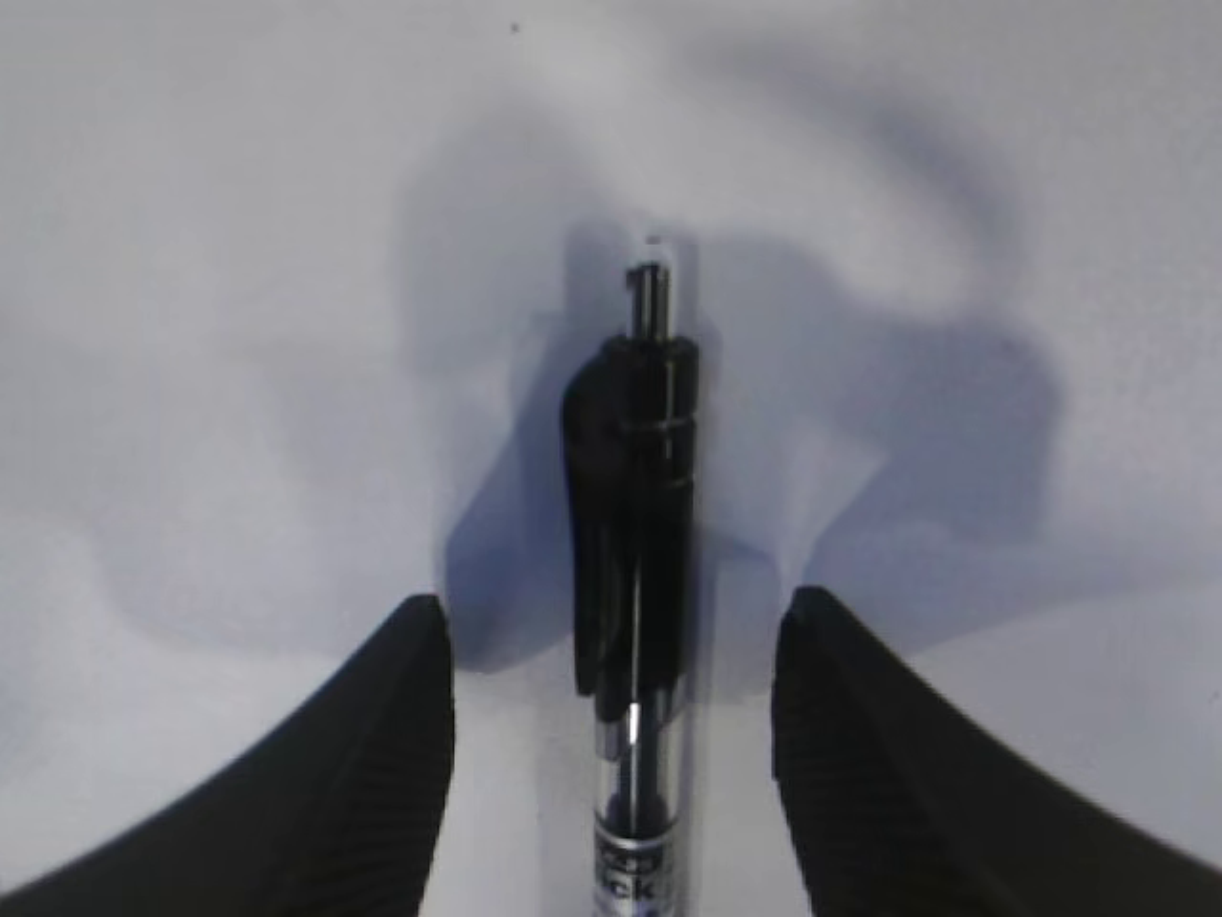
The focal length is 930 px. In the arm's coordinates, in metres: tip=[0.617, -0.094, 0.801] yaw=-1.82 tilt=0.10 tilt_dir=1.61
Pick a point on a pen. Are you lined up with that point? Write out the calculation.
Pen: at (638, 575)
Where the gripper would land: (604, 618)
Gap right in the image ≈ 0.004 m
Gap up in the image ≈ 0.011 m
Image right, in the arm's axes = (cos(yaw), sin(yaw)) = (cos(-1.82), sin(-1.82)) = (-0.247, -0.969)
Image up, in the arm's axes = (-sin(yaw), cos(yaw)) = (0.969, -0.247)
Move = gap right · image right + gap up · image up = 0.004 · (-0.247, -0.969) + 0.011 · (0.969, -0.247) = (0.010, -0.007) m
Goal = tip + move = (0.617, -0.094) + (0.010, -0.007) = (0.627, -0.101) m
Distance to move = √(0.010² + (-0.007)²) = 0.012 m
Lined up (within 0.02 m)? 0.012 < 0.02, so yes
